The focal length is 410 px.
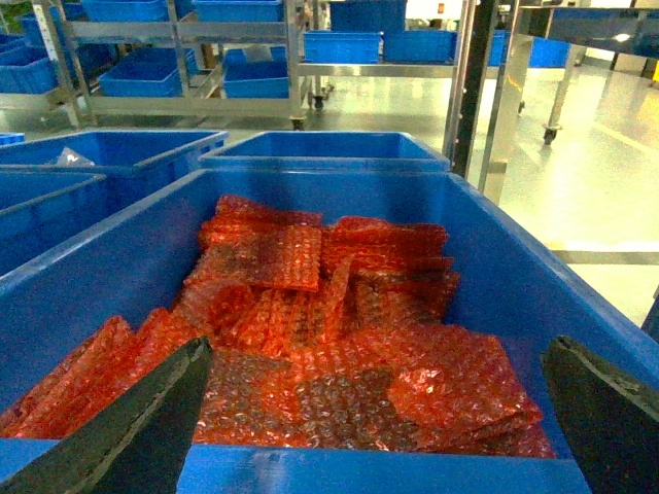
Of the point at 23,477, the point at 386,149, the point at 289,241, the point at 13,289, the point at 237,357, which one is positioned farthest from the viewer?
the point at 386,149

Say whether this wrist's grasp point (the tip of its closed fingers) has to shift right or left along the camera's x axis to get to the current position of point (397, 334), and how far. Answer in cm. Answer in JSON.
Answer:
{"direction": "right", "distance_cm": 3.6}

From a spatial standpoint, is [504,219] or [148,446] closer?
[148,446]

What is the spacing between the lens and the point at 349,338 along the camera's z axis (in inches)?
12.41

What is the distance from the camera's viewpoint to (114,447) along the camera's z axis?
0.210 ft

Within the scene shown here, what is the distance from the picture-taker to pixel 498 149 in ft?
2.59

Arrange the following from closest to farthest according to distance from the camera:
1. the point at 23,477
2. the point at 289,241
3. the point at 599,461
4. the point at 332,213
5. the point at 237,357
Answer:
the point at 23,477
the point at 599,461
the point at 237,357
the point at 289,241
the point at 332,213

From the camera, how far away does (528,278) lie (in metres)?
0.29

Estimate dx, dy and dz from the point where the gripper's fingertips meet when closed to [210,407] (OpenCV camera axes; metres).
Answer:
(-0.084, 0.067, 0.142)

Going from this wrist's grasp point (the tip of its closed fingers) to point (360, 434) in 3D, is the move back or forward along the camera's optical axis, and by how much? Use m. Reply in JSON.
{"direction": "forward", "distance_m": 0.130}

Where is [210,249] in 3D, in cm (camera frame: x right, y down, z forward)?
(-14.6, -0.7, 47.7)

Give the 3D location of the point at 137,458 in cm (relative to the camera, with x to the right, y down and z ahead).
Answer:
(-3.3, 3.4, 6.8)

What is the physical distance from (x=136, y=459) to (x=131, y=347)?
0.23 m

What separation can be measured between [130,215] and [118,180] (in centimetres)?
24.7

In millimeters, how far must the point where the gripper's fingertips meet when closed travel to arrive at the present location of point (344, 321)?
318

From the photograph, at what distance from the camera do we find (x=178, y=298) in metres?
0.44

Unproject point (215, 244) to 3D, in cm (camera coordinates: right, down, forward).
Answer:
(-14.3, -1.3, 48.6)

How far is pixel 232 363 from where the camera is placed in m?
0.28

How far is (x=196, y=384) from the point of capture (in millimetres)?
89

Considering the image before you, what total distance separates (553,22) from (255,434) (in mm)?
719

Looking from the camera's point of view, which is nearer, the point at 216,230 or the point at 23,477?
the point at 23,477

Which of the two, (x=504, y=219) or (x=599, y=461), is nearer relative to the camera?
(x=599, y=461)

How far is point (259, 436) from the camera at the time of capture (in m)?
0.23

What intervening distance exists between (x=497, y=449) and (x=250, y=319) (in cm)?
20.7

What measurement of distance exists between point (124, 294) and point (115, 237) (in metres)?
0.05

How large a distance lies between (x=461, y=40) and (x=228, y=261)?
23.27 inches

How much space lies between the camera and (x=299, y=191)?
55.9 cm
